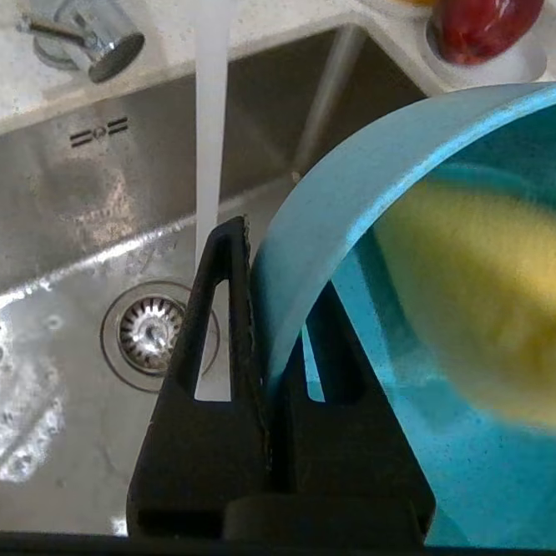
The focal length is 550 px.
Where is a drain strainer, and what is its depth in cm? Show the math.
Position in the image: (145, 315)
Edge pixels: (123, 380), (156, 282)
Apparent span = sqrt((156 - 123)^2 + (380 - 282)^2) = 103 px
Actual span: about 10.6 cm
Distance = focal length * actual span / apparent span = 550 * 10.6 / 103 = 56.6 cm
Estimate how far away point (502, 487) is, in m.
0.147
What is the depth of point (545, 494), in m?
0.143
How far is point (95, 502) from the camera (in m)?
0.469
